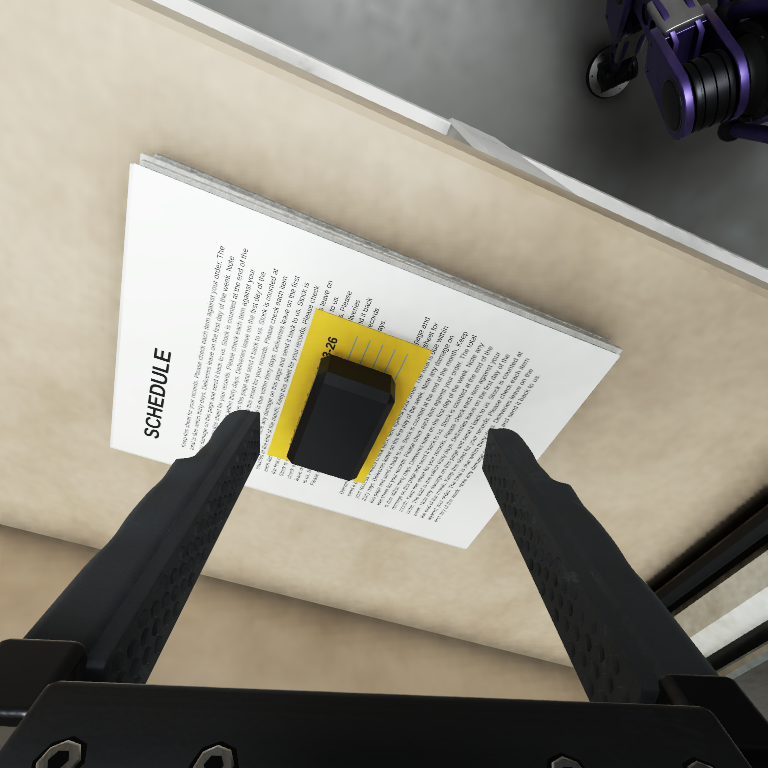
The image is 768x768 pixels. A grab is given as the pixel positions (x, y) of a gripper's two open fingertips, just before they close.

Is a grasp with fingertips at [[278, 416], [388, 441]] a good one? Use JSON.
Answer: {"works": true}

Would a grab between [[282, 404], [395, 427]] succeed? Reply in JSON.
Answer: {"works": true}

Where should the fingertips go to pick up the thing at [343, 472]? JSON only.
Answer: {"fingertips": [[290, 391], [392, 425]]}

